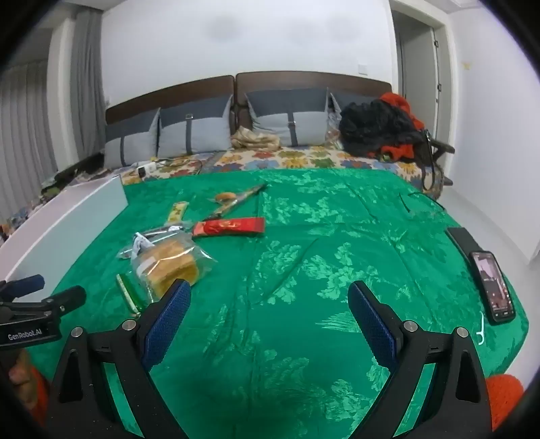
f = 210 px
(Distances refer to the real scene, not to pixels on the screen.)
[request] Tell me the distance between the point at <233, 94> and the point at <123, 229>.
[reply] Around 1.341 m
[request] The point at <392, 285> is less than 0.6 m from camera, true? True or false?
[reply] True
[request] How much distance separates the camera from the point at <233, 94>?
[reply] Around 1.330 m
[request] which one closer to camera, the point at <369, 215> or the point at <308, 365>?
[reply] The point at <308, 365>
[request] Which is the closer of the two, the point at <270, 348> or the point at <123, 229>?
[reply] The point at <270, 348>
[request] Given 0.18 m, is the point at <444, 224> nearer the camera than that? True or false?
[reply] False
